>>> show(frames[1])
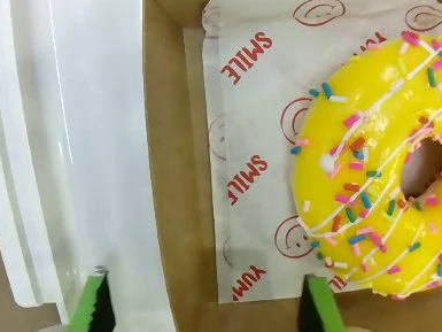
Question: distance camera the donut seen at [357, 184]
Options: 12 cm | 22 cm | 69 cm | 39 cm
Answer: 12 cm

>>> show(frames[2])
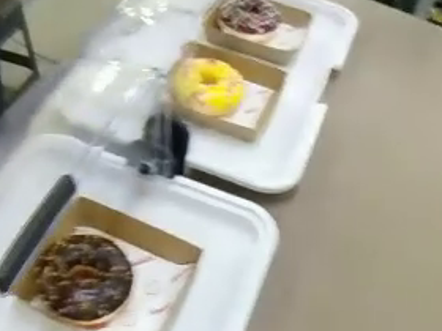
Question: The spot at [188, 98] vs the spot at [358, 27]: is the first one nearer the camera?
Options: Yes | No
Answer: Yes

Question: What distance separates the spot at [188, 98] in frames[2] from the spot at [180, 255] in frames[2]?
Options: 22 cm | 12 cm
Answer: 22 cm

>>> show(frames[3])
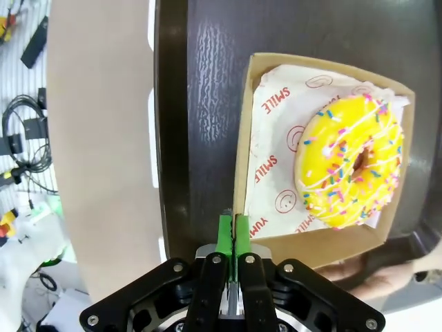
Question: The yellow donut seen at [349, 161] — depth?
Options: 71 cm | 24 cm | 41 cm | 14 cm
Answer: 14 cm

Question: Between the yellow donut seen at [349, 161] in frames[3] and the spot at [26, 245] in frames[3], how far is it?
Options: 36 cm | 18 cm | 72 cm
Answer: 72 cm

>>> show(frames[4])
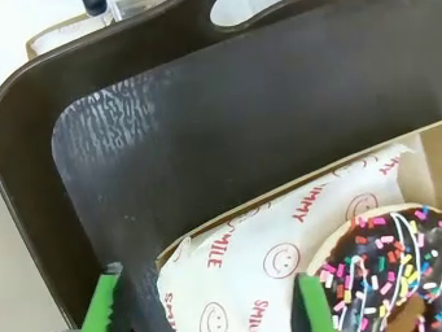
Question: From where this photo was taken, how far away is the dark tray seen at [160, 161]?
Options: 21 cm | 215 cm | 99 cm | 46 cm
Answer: 21 cm

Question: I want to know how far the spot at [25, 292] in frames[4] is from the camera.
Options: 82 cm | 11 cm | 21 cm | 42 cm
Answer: 42 cm

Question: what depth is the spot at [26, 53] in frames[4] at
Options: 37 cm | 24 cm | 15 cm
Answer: 37 cm

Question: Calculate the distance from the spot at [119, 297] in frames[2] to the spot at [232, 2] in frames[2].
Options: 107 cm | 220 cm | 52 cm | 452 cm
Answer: 52 cm

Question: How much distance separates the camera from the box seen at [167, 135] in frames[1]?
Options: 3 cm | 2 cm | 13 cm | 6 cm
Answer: 13 cm

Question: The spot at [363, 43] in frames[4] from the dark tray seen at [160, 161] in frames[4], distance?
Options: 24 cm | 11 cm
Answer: 11 cm

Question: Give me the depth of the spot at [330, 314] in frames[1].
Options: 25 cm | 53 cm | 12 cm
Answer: 12 cm

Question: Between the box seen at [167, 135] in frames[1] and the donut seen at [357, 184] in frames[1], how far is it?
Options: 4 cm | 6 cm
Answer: 6 cm

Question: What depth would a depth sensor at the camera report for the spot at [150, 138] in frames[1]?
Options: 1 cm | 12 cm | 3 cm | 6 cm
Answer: 12 cm

